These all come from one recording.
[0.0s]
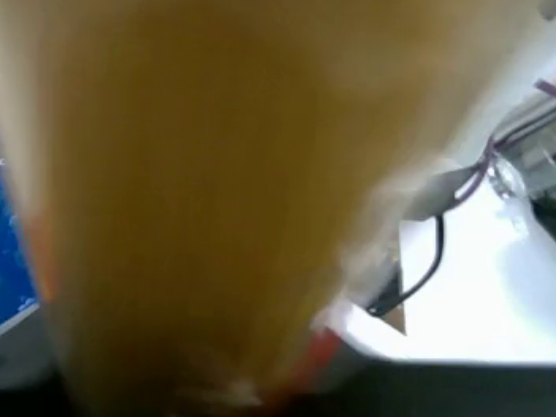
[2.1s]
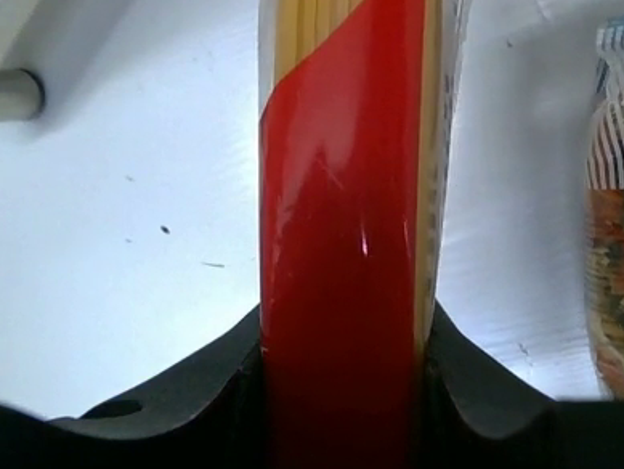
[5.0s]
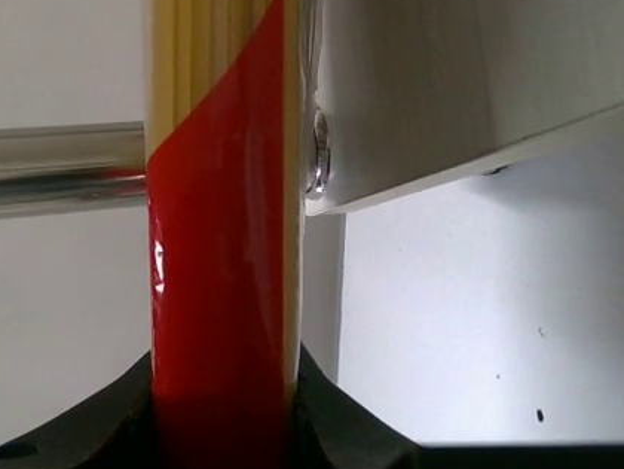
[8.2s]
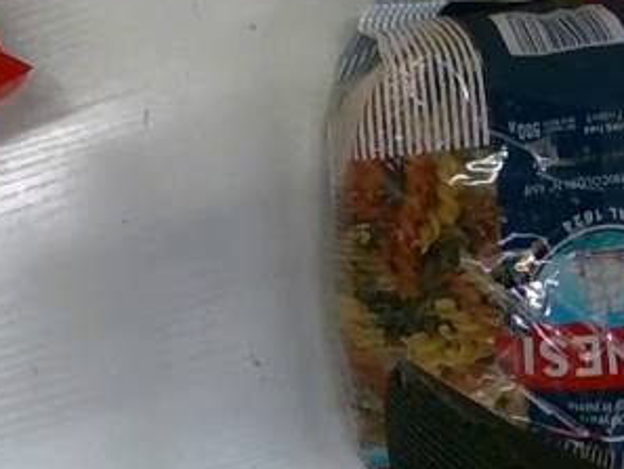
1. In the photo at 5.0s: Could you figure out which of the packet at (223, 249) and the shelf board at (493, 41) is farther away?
Between the shelf board at (493, 41) and the packet at (223, 249), the one that lies farther from the camera is the shelf board.
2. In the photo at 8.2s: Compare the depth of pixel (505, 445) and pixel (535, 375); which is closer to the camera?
Looking at pixel (505, 445) and pixel (535, 375), what sits nearer the lens is pixel (505, 445).
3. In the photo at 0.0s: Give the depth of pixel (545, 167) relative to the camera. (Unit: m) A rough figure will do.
Relative to the camera, pixel (545, 167) sits at a depth of 0.94 metres.
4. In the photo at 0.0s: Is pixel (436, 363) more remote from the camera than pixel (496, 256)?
no
